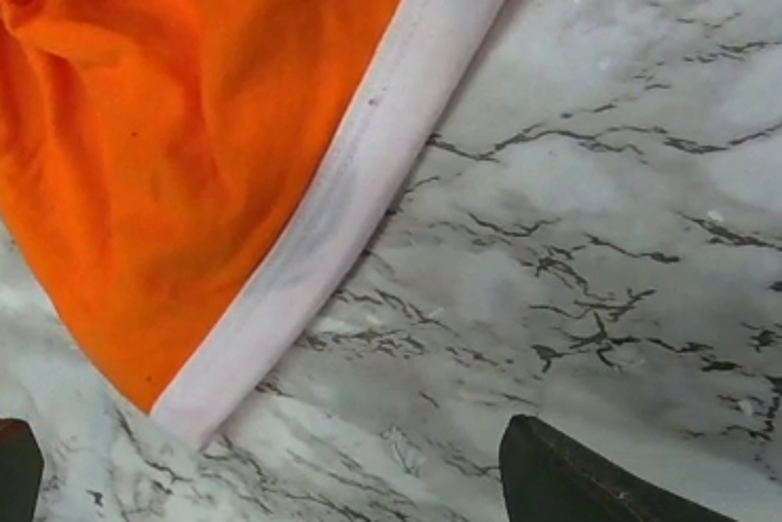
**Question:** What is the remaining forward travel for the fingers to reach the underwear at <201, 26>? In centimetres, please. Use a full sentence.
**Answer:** Ignoring sideways offset, the underwear at <201, 26> is ahead of the fingertips along the approach axis by 7.7 centimetres.

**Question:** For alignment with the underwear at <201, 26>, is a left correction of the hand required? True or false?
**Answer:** true

